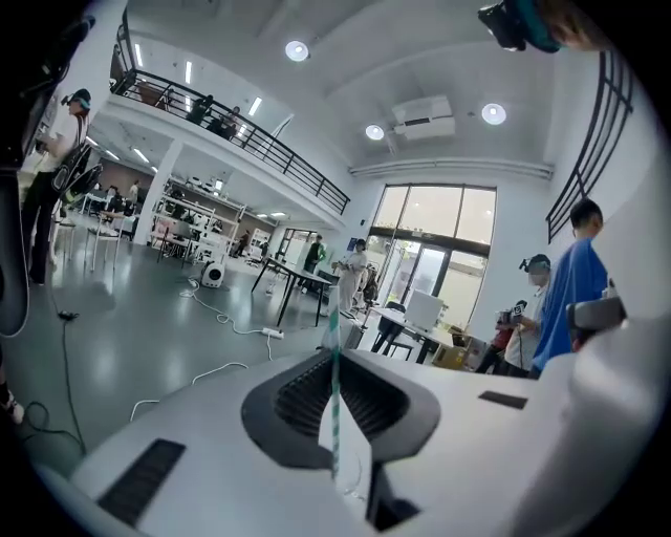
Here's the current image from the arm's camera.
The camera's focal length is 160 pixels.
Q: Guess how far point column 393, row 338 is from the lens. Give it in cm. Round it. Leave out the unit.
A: 155
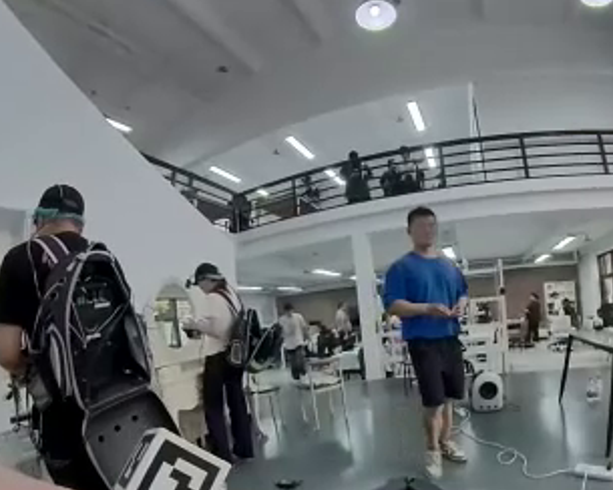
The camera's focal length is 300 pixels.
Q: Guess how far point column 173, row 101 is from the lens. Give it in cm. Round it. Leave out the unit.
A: 697
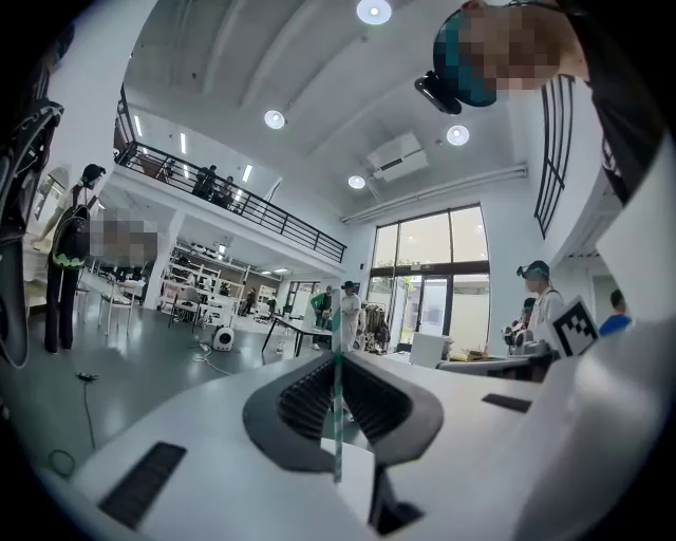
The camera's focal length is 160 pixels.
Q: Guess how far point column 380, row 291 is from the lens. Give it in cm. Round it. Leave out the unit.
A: 463
